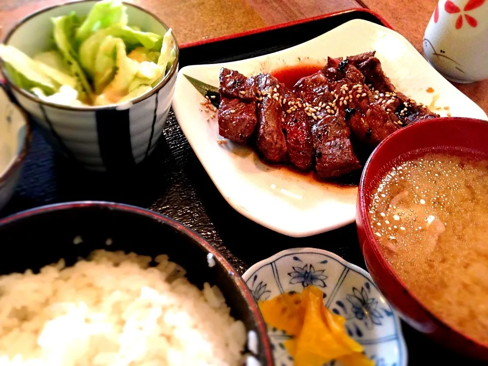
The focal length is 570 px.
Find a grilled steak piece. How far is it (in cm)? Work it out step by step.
Location: (388, 88)
Edge pixels: (358, 59), (420, 120)
Apparent size = sqrt((420 - 358)**2 + (120 - 59)**2) = 87 px
Actual size ~ 5.7 cm
Distance = focal length * actual size / apparent size = 570 * 5.7 / 87 = 37.3 cm
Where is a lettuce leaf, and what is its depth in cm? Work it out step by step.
Location: (70, 53)
Edge pixels: (60, 17), (85, 100)
Apparent size = sqrt((85 - 60)**2 + (100 - 17)**2) = 87 px
Actual size ~ 4.5 cm
Distance = focal length * actual size / apparent size = 570 * 4.5 / 87 = 29.5 cm
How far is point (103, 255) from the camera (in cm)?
25.8
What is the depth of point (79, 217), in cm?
24.8
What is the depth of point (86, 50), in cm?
29.7
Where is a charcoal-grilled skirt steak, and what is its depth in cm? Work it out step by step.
Location: (316, 114)
Edge pixels: (218, 118), (435, 114)
Apparent size = sqrt((435 - 218)**2 + (118 - 114)**2) = 217 px
Actual size ~ 13.6 cm
Distance = focal length * actual size / apparent size = 570 * 13.6 / 217 = 35.7 cm
